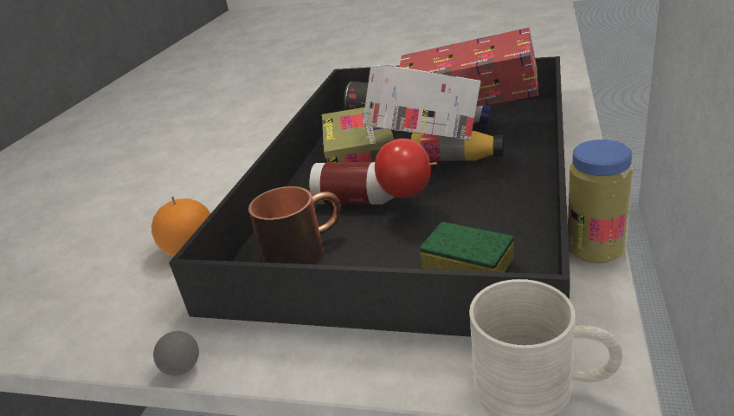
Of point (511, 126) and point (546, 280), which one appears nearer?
point (546, 280)

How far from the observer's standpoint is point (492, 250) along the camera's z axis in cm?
63.4

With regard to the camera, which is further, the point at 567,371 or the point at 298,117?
the point at 298,117

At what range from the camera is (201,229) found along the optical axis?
2.236 ft

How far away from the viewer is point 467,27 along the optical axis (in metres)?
1.507

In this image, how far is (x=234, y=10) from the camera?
2.097m

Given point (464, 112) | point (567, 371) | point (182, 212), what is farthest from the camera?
point (464, 112)

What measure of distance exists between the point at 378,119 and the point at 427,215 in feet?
0.453

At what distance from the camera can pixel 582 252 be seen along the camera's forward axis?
2.116ft

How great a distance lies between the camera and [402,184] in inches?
28.26

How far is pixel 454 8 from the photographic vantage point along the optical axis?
5.548ft

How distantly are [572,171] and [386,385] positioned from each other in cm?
28.7

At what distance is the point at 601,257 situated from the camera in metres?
0.638

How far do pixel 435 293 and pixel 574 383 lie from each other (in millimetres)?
142

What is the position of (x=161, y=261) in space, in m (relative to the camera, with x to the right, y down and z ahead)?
(-0.265, 0.069, 0.776)

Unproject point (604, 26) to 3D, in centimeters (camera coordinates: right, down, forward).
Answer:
(159.2, -121.5, 402.8)

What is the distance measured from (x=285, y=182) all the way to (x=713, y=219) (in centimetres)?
93.1

